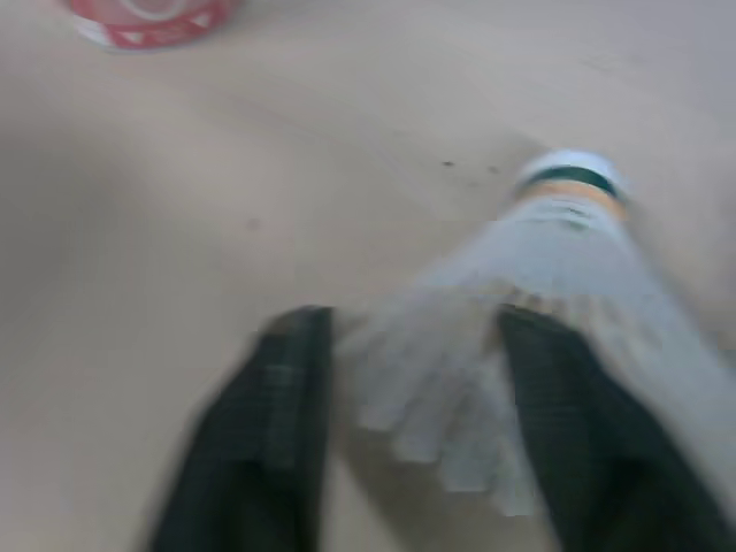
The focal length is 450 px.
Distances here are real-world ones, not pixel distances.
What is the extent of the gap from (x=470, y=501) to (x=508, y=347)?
0.100 ft

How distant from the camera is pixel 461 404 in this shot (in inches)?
3.53

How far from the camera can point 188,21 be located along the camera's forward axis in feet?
0.49

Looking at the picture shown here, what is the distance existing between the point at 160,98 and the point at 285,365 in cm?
10.5

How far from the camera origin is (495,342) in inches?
3.76

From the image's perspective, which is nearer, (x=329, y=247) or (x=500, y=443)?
(x=500, y=443)

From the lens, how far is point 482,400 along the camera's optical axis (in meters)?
0.09

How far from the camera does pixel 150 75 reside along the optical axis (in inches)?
5.45

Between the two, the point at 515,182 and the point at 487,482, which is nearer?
the point at 487,482

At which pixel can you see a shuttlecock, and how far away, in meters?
(541, 299), 0.098 meters

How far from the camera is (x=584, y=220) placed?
10.6cm

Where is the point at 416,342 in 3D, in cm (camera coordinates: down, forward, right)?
(1.4, 9.7, 1.0)

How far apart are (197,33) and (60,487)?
5.53 inches

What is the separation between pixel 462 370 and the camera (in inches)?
3.66

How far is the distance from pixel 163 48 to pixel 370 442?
0.14m

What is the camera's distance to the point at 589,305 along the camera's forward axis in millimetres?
96

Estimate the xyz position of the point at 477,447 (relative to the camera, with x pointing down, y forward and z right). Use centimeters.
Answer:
(3.2, 8.5, 2.0)

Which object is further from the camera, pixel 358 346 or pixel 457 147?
pixel 457 147
